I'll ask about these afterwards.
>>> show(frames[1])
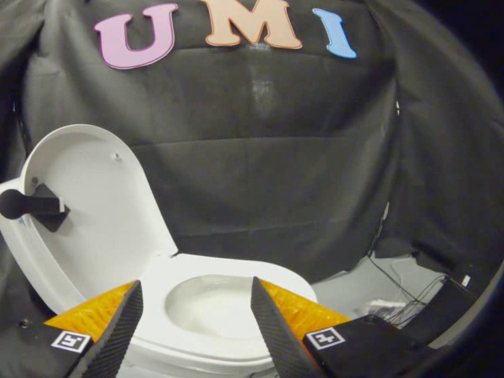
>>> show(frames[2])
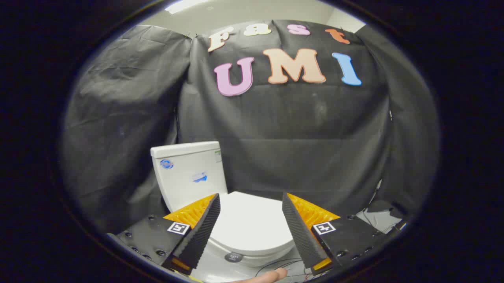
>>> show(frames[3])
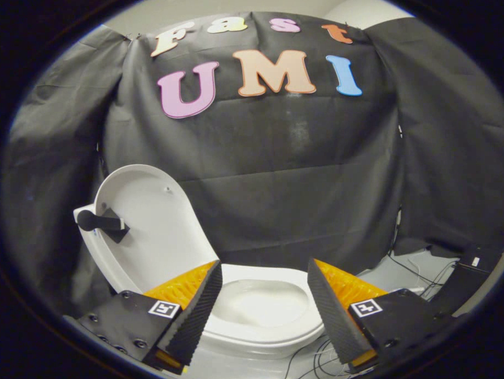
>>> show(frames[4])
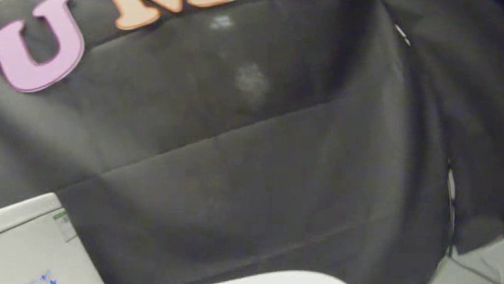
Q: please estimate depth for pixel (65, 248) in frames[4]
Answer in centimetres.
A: Along the camera's viewing axis, pixel (65, 248) in frames[4] is 43.2 centimeters out.
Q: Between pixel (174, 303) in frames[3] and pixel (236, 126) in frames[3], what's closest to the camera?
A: Looking at pixel (174, 303) in frames[3] and pixel (236, 126) in frames[3], the camera sits closer to pixel (174, 303) in frames[3].
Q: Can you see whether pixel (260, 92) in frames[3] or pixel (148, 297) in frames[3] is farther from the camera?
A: Between pixel (148, 297) in frames[3] and pixel (260, 92) in frames[3], the one that lies farther from the camera is pixel (260, 92) in frames[3].
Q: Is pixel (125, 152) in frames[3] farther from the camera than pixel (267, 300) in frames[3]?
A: Yes
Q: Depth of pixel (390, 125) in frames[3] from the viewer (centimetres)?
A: The distance between the lens and pixel (390, 125) in frames[3] is 72.7 centimeters.
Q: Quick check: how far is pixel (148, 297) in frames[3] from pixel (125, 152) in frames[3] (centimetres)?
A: Pixel (148, 297) in frames[3] and pixel (125, 152) in frames[3] are 82.7 centimeters apart.
